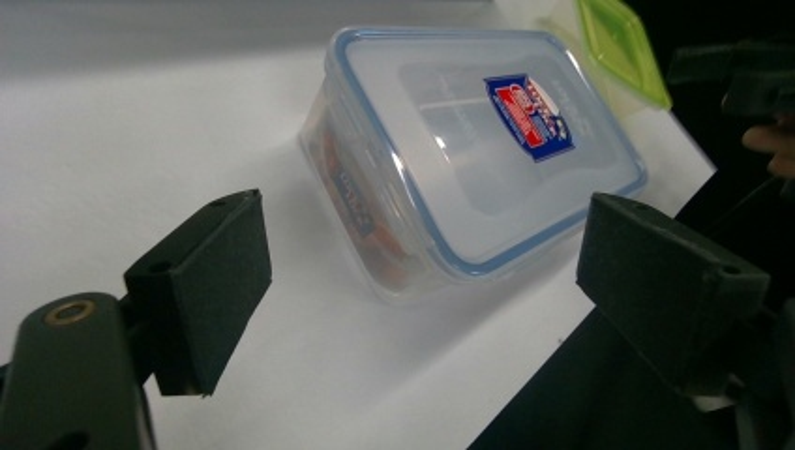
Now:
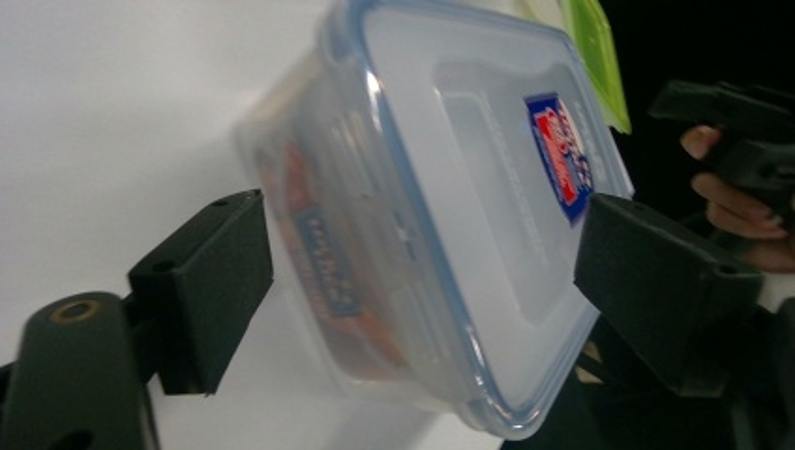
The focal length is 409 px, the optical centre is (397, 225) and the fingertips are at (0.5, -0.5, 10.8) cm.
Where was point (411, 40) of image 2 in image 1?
[382, 55]
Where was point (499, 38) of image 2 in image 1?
[464, 47]
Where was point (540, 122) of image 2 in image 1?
[502, 93]
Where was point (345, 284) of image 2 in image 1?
[364, 210]
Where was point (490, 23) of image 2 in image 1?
[456, 36]
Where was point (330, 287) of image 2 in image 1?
[357, 216]
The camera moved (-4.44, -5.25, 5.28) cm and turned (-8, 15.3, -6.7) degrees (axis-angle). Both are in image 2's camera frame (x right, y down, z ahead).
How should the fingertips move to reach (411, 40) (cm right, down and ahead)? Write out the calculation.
Match in image 1: (382, 55)
Lens distortion: small
Corrected for the turn = (382, 55) rotated by (8, -15.3, 6.7) degrees = (290, -33)
Disparity in x = 290 - 411 = -121 px
Pixels from centre = 290 - 397 = -107 px
Depth = (focal length × move right - pixels from centre × move ahead) / disparity = (409 × (-4.44) - (-107) × 5.28) / (-121) = (-1815.96 - (-564.96)) / (-121) = -1251 / (-121) = 10.3 cm
Right of the camera = (x - centre x) × depth / focal length = (411 - 397) × 10.3 / 409 = 0.4 cm
Down from the camera = (y - centre y) × depth / focal length = (40 - 225) × 10.3 / 409 = -4.7 cm
From the fingertips = (right, down, depth) - fingertips = (0.4, -4.7, 10.3) - (0.5, -0.5, 10.8) = (-0.1, -4.2, -0.5) cm
Is that point where the fingertips would close? no
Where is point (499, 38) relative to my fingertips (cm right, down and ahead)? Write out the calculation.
Match in image 1: (464, 47)
Lens distortion: small
Corrected for the turn = (464, 47) rotated by (8, -15.3, 6.7) degrees = (380, -19)
Disparity in x = 380 - 499 = -119 px
Pixels from centre = 380 - 397 = -17 px
Depth = (focal length × move right - pixels from centre × move ahead) / disparity = (409 × (-4.44) - (-17) × 5.28) / (-119) = (-1815.96 - (-89.76)) / (-119) = -1726.2 / (-119) = 14.5 cm
Right of the camera = (x - centre x) × depth / focal length = (499 - 397) × 14.5 / 409 = 3.6 cm
Down from the camera = (y - centre y) × depth / focal length = (38 - 225) × 14.5 / 409 = -6.6 cm
From the fingertips = (right, down, depth) - fingertips = (3.6, -6.6, 14.5) - (0.5, -0.5, 10.8) = (3.1, -6.1, 3.7) cm
Is that point where the fingertips would close? no
